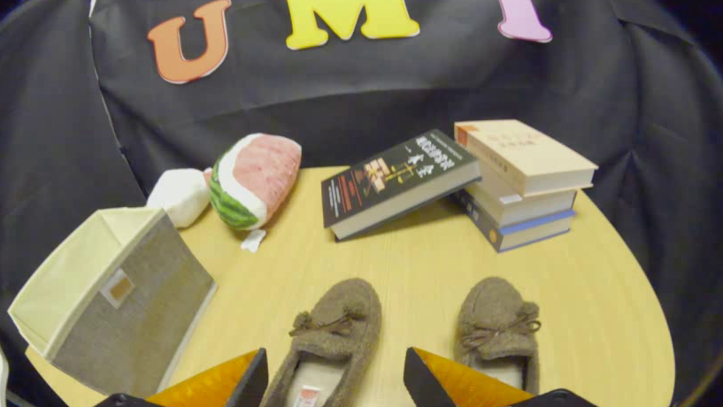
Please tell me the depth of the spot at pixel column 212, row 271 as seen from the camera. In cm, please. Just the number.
41.9
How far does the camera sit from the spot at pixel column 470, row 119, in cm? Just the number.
70.1
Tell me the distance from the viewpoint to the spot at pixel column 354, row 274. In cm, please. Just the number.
38.3
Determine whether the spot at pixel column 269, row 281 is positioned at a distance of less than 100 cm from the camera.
yep
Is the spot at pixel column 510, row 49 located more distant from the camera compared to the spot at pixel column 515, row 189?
yep
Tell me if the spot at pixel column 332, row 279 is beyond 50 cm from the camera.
nope
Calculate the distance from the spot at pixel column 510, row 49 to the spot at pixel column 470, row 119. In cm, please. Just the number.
27.6
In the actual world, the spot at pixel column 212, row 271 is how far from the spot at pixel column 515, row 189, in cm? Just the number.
50.0
